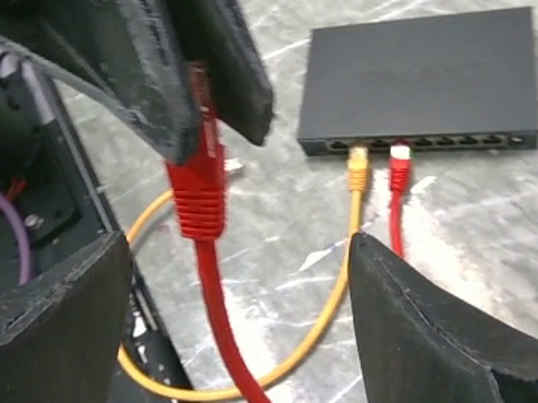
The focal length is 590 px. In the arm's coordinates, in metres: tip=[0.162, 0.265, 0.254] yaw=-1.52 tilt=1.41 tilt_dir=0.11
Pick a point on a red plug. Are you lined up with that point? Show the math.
Red plug: pixel (197, 184)
Spot straight below the gripper: (396, 400)
Error right in the image ≈ -0.003 m
Error up in the image ≈ 0.009 m
Image right, in the arm's axes = (cos(yaw), sin(yaw)) = (cos(-1.52), sin(-1.52)) = (0.051, -0.999)
Image up, in the arm's axes = (-sin(yaw), cos(yaw)) = (0.999, 0.051)
Move = error right × image right + error up × image up = -0.003 × (0.051, -0.999) + 0.009 × (0.999, 0.051) = (0.009, 0.003) m
Goal = tip + move = (0.162, 0.265) + (0.009, 0.003) = (0.171, 0.268) m
Length of the move = √(0.009² + 0.003²) = 0.009 m
Lined up (within 0.02 m)? 0.009 < 0.02, so yes
